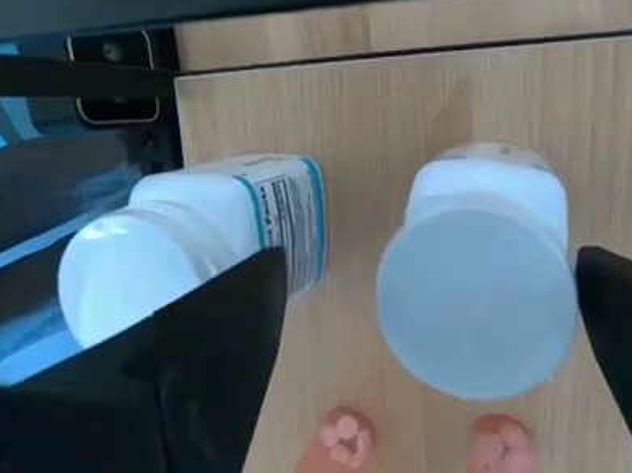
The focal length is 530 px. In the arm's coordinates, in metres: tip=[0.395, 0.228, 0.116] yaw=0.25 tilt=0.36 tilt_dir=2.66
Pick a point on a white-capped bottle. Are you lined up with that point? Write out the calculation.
White-capped bottle: at (478, 293)
Going straight down, the gripper lands at: (435, 267)
Error right in the picture ≈ 0.010 m
Error up in the picture ≈ -0.002 m
Picture right, in the arm's axes = (cos(yaw), sin(yaw)) = (cos(0.25), sin(0.25)) = (0.969, 0.247)
Picture up, in the arm's axes = (-sin(yaw), cos(yaw)) = (-0.247, 0.969)
Move = error right · picture right + error up · picture up = 0.010 · (0.969, 0.247) + (-0.002) · (-0.247, 0.969) = (0.010, 0.001) m
Target = tip + move = (0.395, 0.228) + (0.010, 0.001) = (0.405, 0.229) m
Length of the move = √(0.010² + 0.001²) = 0.010 m
Lined up (within 0.02 m)? 0.010 < 0.02, so yes
